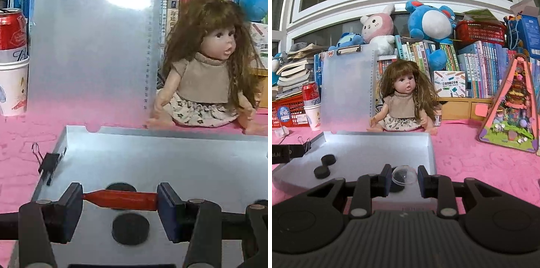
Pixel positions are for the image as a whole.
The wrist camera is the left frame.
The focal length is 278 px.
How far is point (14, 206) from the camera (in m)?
0.262
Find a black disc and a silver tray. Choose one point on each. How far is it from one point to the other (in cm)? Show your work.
Black disc: at (130, 228), depth ≈ 23.2 cm
Silver tray: at (215, 160), depth ≈ 35.7 cm
Gap in the image plane ≈ 12.7 cm
Depth gap = 35.7 - 23.2 = 12.5 cm
Straight-line distance = √(gap in the image plane² + depth gap²) = √(12.7² + 12.5²) = 17.8 cm
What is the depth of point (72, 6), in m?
0.452
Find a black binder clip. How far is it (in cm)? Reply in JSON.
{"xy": [50, 165], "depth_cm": 27.6}
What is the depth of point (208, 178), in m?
0.322
